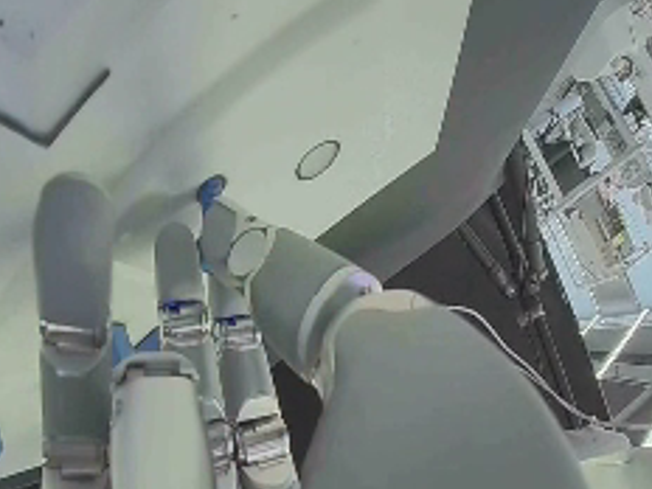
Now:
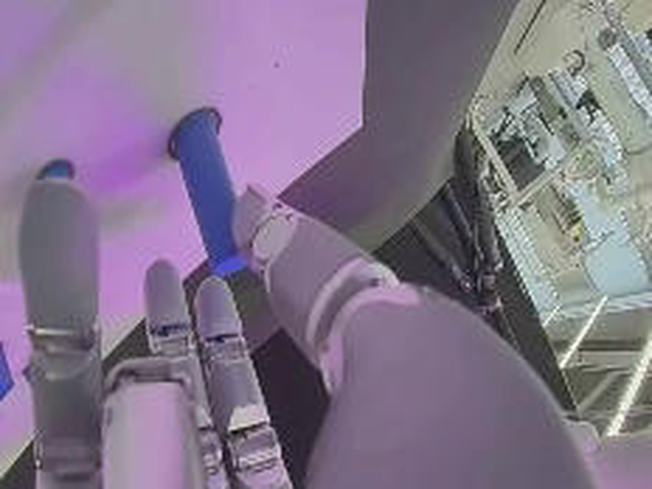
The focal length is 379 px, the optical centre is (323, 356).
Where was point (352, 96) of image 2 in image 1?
[433, 127]
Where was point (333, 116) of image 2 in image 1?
[415, 143]
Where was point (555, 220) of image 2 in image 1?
[598, 227]
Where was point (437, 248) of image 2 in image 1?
[483, 254]
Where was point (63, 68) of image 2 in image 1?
[238, 108]
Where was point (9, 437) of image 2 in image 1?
hidden
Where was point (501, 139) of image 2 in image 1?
[546, 141]
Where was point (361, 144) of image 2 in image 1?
[429, 165]
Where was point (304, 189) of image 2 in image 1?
[377, 203]
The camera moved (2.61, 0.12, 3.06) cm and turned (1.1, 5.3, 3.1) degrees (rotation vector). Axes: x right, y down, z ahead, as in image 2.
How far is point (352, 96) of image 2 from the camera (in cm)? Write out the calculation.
Match in image 1: (433, 127)
Lens distortion: too large to triangulate
Depth ≈ 18.7 cm
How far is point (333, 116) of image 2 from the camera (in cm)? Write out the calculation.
Match in image 1: (415, 143)
Lens distortion: too large to triangulate
Depth ≈ 19.1 cm
